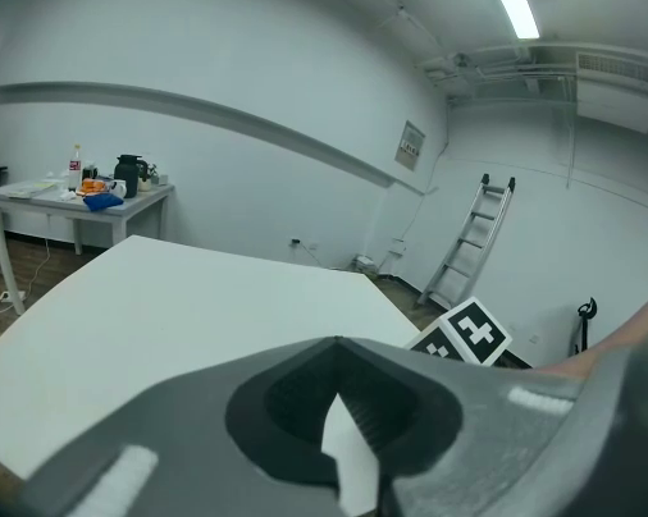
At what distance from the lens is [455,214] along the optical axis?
6.895 feet

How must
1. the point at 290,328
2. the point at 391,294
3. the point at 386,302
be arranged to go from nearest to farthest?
the point at 290,328, the point at 386,302, the point at 391,294

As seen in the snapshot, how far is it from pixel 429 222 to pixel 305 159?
1840 millimetres

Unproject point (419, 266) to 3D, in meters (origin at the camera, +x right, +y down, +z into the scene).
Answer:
(1.320, 0.132, 2.508)

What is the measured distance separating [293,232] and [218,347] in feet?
6.00

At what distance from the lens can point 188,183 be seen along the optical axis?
1.45m

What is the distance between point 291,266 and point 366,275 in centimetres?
153.8

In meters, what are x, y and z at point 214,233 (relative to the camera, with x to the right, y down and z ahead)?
(-1.064, -0.227, 1.739)

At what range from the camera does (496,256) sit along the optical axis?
1.68 meters

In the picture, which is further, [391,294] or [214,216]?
[391,294]

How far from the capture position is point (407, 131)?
1954 millimetres

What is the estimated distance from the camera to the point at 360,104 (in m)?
1.61

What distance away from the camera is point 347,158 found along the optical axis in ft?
6.34

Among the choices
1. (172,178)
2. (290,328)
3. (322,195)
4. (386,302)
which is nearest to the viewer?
(290,328)

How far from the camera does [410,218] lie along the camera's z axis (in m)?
2.61

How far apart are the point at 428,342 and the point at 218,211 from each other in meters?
1.93

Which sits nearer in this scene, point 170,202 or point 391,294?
point 170,202

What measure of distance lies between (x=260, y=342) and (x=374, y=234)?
236.7 cm

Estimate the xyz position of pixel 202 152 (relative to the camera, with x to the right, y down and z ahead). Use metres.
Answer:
(-1.065, -0.893, 1.388)

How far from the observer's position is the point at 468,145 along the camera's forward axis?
1908 millimetres

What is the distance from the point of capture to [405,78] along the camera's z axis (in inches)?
63.27

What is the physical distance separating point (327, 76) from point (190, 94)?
1.22 metres

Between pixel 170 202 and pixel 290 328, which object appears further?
pixel 170 202
